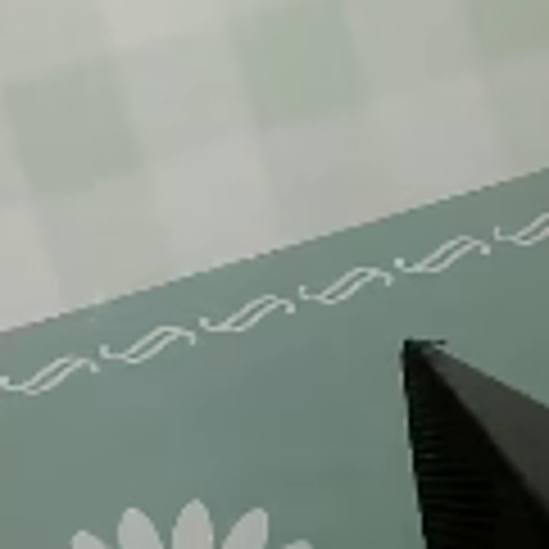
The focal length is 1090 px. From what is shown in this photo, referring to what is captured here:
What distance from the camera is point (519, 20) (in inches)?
14.53

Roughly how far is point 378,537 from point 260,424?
5.8 centimetres

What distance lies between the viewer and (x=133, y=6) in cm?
35.1

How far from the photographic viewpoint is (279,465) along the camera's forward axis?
0.38m

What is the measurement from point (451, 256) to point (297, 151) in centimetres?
6.4

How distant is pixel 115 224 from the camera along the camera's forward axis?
0.36 meters

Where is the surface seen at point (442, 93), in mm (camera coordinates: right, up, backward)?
(57, 61, -369)

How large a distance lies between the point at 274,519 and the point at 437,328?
86 mm

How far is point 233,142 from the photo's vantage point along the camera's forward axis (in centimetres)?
36.2

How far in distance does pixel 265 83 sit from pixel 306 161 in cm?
2.9

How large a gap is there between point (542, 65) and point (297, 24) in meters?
0.09

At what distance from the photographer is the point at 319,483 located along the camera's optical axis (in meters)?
0.38

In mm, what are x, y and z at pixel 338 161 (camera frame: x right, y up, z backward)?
(21, 38, -368)

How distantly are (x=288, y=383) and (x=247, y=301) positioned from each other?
0.03 metres

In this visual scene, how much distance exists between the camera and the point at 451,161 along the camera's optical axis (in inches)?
14.68

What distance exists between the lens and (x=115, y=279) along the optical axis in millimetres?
363

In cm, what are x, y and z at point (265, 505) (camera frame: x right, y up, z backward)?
(-0.3, -7.9, -37.9)

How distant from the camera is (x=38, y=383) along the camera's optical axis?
1.195ft
